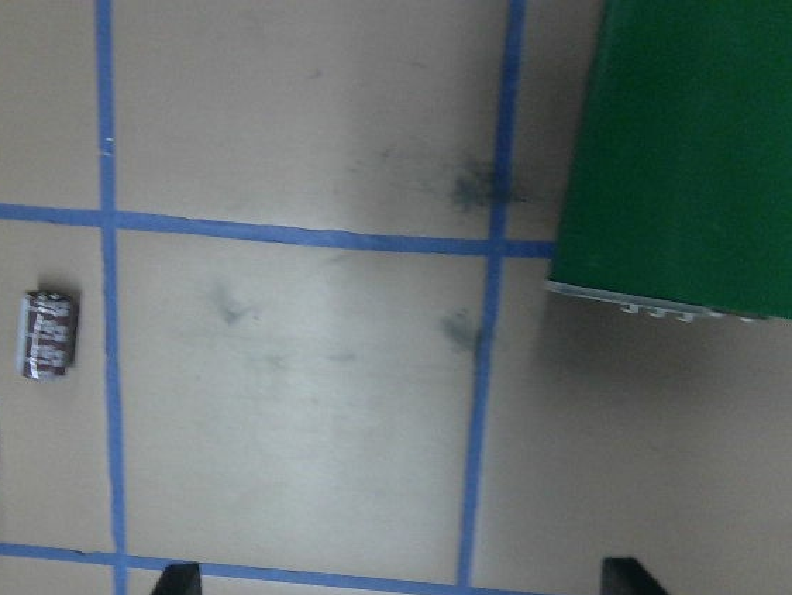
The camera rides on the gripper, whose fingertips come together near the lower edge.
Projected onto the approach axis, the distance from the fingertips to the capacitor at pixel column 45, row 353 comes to 26.4 centimeters.
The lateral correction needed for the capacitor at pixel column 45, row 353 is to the left.
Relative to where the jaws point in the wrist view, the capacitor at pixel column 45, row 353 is 2.2 centimeters up.
